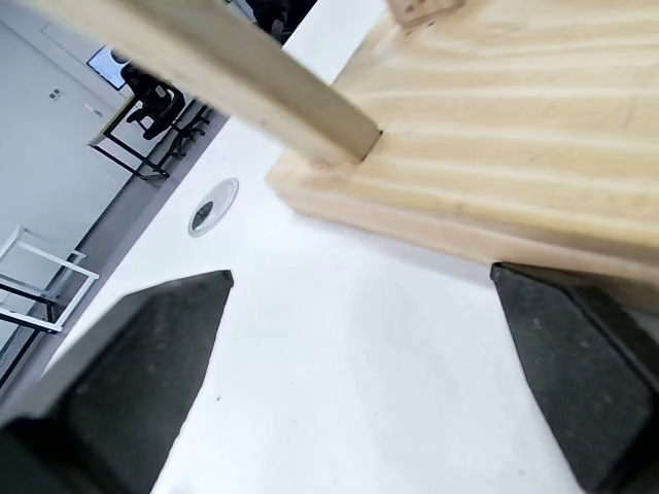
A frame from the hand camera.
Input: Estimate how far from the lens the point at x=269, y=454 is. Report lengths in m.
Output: 0.127m.
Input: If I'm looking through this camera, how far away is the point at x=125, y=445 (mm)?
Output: 56mm.
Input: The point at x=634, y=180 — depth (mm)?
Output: 69mm.
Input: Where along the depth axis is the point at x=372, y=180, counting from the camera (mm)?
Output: 124mm.
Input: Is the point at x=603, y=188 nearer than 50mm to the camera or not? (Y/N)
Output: N.
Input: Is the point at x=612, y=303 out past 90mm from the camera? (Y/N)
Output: N.
